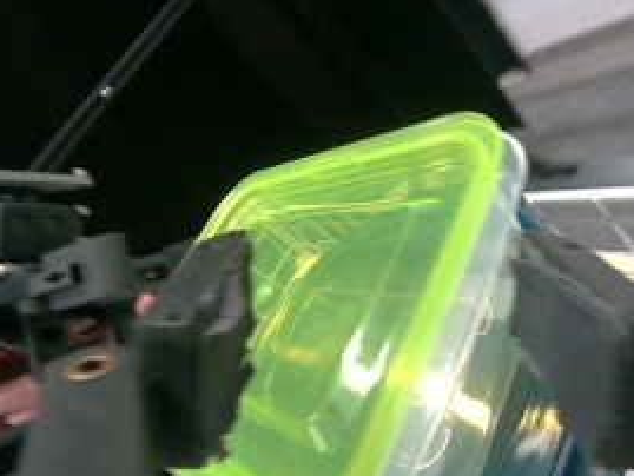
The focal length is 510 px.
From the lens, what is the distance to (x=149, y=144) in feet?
3.948

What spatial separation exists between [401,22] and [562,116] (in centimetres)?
67.1

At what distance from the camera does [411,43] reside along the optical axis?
1297 mm

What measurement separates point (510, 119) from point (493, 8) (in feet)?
2.085

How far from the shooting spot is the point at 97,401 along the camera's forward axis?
0.207 ft

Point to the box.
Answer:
(371,300)

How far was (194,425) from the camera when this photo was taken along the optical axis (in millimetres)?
78

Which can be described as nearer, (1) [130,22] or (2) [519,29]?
(1) [130,22]

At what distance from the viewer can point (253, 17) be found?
1.343 m

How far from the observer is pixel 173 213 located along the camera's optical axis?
1.241 meters

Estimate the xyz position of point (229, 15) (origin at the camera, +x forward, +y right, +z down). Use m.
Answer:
(1.306, -0.219, -0.564)

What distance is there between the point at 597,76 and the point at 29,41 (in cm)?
153.8

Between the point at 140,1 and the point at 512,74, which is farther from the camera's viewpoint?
the point at 512,74

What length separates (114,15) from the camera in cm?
113.1

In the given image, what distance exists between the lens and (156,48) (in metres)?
1.175

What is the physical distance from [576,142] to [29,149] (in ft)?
4.669

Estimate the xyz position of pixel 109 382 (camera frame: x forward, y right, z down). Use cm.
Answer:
(6.7, -2.7, 1.9)
